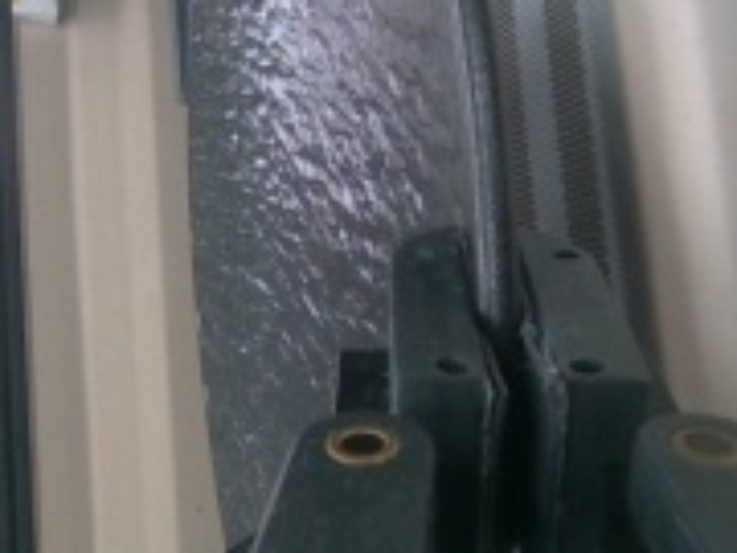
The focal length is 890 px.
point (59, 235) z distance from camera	1.33 m
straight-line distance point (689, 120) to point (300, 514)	0.11 m
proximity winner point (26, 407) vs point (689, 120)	point (689, 120)
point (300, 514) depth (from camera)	0.06 m
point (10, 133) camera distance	1.03 m
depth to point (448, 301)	0.09 m
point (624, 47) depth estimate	0.16 m
